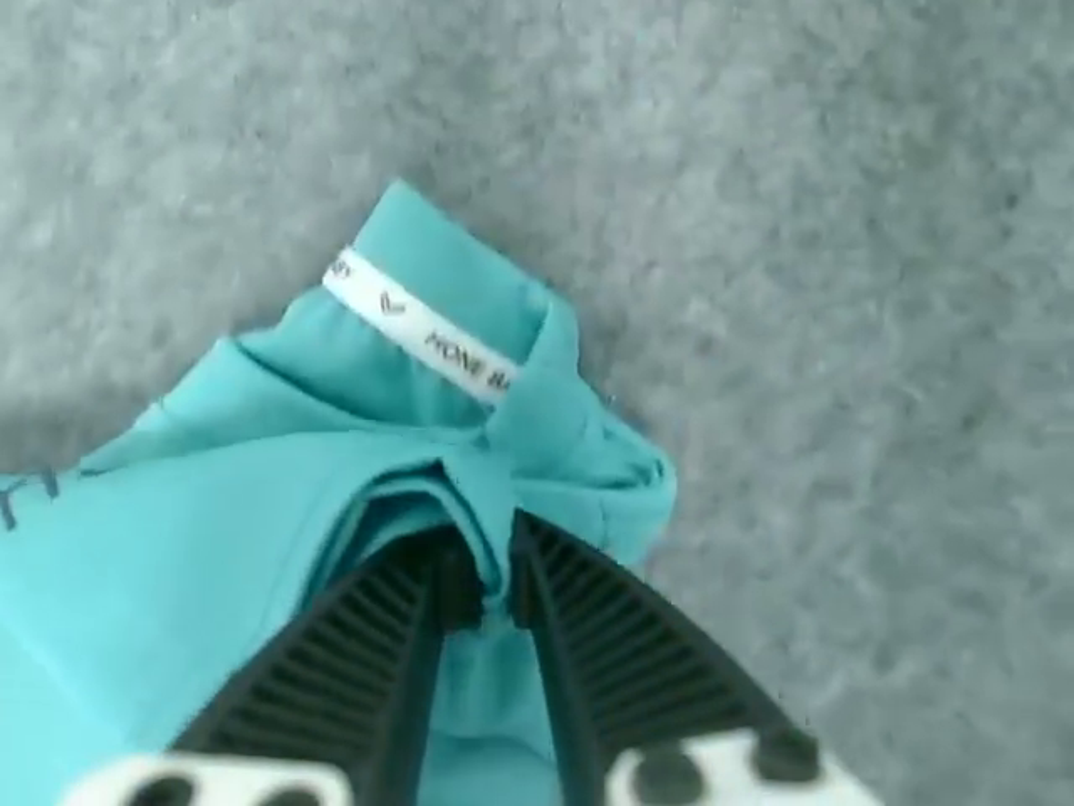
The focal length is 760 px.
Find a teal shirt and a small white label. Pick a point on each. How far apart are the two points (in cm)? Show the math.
Teal shirt: pixel (158, 561), depth ≈ 12.3 cm
Small white label: pixel (405, 319), depth ≈ 15.2 cm
Offset across the image ≈ 5.5 cm
Depth offset = 15.2 − 12.3 = 2.9 cm
Total distance = √(offset across the image² + depth offset²) = √(5.5² + 2.9²) = 6.2 cm
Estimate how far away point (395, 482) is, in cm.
11.3
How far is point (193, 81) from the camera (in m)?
0.189
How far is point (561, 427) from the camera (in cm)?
15.2
